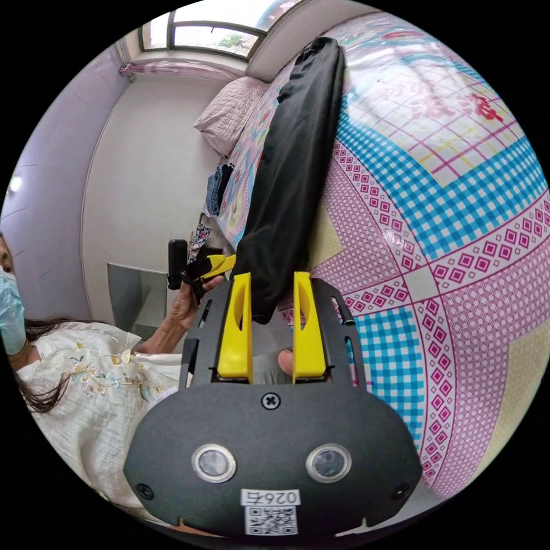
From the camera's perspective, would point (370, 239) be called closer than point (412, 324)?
No

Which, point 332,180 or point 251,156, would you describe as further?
point 251,156

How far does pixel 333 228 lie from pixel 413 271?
9.1cm

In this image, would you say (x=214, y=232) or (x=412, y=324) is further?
(x=214, y=232)

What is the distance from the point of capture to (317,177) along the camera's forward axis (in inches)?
6.16

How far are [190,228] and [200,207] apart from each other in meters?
0.33

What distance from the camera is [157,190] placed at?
161.4cm

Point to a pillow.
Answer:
(229, 114)

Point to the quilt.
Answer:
(447, 200)

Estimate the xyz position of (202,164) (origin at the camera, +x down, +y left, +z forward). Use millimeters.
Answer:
(-1525, 943, 1689)

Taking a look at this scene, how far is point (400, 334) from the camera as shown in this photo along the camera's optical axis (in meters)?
0.09

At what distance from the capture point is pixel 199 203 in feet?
6.42

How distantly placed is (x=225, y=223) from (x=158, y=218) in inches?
73.05

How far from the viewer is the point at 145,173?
4.673 ft

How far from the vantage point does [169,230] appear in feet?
6.41

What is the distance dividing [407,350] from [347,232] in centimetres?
11.0

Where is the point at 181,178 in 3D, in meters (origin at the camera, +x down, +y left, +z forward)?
(-1.344, 1.215, 1.679)

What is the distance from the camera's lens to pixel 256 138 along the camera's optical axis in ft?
1.83

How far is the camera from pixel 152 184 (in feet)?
5.06

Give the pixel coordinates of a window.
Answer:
(200, 28)
